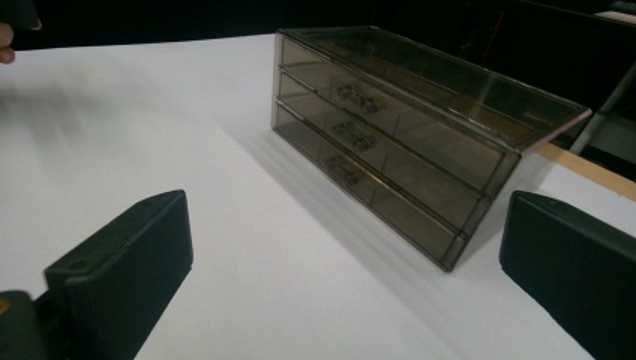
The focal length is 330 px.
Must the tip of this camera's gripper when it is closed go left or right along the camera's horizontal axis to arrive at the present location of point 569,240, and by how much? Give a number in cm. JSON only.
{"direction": "right", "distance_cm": 4.7}

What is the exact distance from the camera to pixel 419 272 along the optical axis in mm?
231

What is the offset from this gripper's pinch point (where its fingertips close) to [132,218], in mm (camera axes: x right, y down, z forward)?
(-50, 0, -40)

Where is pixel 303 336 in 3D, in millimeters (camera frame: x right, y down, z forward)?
(-7, 89, 185)

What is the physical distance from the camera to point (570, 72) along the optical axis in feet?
4.70

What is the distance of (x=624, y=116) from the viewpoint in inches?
50.73

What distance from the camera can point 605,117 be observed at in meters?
1.33

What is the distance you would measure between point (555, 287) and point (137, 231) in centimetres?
9.3

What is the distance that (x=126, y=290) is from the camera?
6.1 centimetres

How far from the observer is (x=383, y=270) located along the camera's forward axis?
22.8cm

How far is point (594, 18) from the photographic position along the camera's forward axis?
956 millimetres

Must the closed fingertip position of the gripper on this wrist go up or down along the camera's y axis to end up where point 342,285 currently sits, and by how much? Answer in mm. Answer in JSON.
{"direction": "down", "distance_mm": 61}

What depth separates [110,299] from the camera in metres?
0.06

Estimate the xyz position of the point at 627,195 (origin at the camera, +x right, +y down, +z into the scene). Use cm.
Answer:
(34.8, 1.6, 36.1)

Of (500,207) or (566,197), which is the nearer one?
(500,207)

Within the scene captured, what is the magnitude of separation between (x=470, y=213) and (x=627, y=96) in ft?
5.17

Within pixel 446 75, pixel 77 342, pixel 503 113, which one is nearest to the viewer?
pixel 77 342

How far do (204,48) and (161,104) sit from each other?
0.21 meters

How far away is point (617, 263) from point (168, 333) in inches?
7.56

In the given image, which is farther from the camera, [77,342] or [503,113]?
[503,113]

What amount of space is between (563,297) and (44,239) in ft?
0.91

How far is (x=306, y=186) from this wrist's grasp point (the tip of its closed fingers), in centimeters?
18.0

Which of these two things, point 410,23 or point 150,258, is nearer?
point 150,258

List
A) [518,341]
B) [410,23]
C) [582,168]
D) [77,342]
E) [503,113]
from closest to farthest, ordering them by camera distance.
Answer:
1. [77,342]
2. [518,341]
3. [503,113]
4. [582,168]
5. [410,23]

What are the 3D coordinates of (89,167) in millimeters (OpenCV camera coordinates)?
(-195, -12, 277)

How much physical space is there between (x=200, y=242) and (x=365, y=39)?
0.900 ft

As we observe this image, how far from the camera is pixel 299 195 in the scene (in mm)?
281
